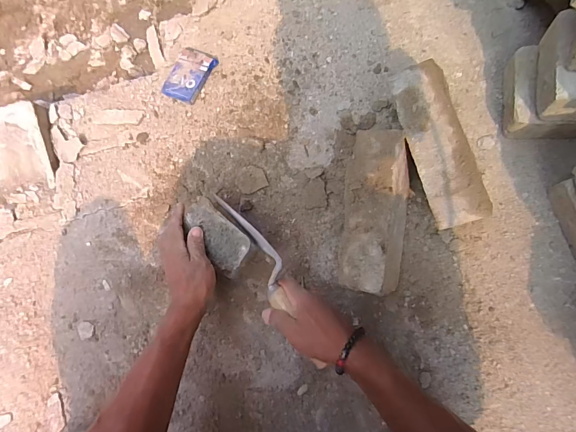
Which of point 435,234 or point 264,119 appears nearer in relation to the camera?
point 435,234

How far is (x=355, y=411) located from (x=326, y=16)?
0.643 metres

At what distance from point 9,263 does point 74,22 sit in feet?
1.633

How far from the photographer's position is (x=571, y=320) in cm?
44.3

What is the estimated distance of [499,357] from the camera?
1.549 ft

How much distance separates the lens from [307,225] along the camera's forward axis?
561mm

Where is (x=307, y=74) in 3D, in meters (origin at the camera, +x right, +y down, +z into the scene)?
(0.035, -0.247, 0.598)

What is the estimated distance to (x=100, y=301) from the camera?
54.3cm

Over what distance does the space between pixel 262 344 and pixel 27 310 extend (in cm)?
36.1

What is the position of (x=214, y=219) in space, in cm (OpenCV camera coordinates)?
(-10.2, 0.5, 48.7)

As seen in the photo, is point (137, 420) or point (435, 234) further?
point (435, 234)

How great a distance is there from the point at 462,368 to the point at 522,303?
0.119 meters

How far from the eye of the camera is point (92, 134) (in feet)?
1.963

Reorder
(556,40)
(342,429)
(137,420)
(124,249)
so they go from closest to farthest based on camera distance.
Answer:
1. (137,420)
2. (556,40)
3. (342,429)
4. (124,249)

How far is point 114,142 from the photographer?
59.5 cm

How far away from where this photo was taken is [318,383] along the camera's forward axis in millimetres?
513

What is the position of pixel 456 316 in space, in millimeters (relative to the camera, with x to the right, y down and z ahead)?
(242, 143, 499)

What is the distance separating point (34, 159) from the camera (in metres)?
0.572

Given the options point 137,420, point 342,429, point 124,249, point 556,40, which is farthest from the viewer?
point 124,249

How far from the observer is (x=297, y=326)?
0.419 m

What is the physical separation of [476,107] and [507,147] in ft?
0.238

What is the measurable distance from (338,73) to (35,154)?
52.0 cm

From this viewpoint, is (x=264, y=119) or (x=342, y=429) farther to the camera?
(x=264, y=119)
